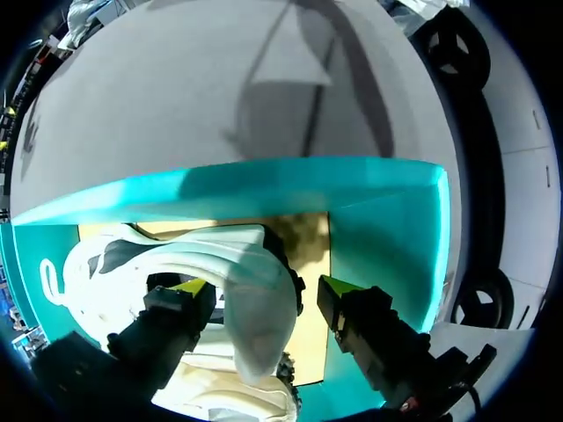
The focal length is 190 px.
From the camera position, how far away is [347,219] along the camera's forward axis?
0.460ft

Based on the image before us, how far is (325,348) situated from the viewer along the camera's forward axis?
0.19 meters

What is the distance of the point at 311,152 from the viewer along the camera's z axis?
187 millimetres

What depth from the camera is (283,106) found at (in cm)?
18.4

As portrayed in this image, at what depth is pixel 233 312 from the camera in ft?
0.22

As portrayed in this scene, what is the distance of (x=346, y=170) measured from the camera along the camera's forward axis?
0.151 ft

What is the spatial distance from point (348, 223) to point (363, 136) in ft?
0.40

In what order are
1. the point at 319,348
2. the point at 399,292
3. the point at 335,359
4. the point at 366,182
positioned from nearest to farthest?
the point at 366,182, the point at 399,292, the point at 335,359, the point at 319,348

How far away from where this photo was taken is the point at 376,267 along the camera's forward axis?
3.89 inches

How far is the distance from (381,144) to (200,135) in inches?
8.37

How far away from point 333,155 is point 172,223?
0.19 meters

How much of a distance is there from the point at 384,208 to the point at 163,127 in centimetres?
23.1

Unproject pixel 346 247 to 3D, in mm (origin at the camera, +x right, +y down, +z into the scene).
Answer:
(59, 31, 145)

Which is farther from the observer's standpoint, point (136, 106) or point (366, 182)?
point (136, 106)

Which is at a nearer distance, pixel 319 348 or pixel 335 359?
pixel 335 359

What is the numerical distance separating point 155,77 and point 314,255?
314 mm

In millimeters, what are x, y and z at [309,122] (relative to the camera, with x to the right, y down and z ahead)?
(37, -96, 186)

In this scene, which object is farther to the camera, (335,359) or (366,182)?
(335,359)

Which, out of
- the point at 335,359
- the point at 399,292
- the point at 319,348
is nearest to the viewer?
the point at 399,292

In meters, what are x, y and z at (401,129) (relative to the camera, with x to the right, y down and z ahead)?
(0.173, -0.111, 0.195)

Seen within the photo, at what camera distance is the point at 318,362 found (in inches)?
7.39

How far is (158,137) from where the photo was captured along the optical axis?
175 millimetres

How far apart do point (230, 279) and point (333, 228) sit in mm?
121
